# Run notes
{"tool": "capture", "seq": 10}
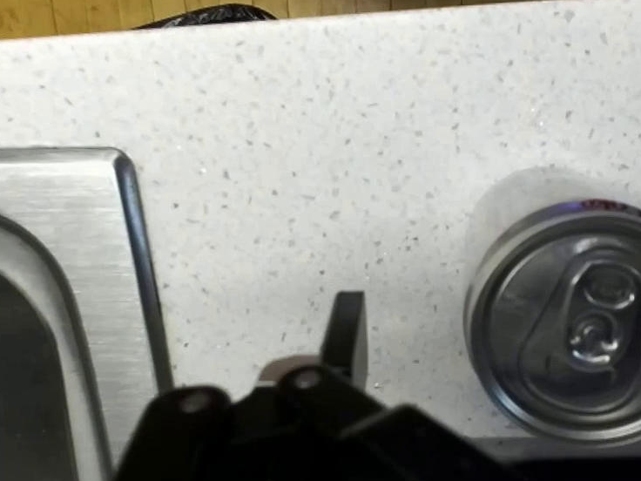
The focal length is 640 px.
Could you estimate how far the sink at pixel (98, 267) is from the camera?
26.5 cm.

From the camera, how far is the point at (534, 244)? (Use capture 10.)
13.4 cm.

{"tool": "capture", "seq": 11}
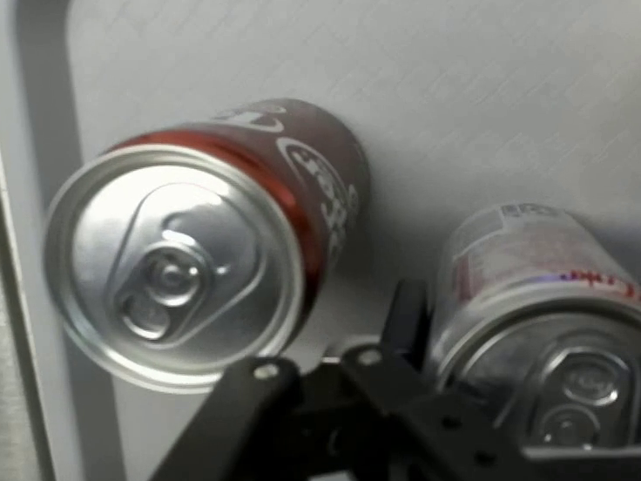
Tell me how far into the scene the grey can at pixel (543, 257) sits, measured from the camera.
13.3 cm.

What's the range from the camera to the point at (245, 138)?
14.8 cm.

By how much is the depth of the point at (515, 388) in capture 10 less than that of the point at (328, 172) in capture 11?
3.1 cm.

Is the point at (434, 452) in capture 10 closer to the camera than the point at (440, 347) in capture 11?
Yes.

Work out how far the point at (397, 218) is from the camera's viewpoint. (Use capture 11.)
23.3 cm.

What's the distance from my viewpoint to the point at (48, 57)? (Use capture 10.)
25.7 cm.

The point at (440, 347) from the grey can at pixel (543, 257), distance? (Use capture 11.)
3.2 cm.

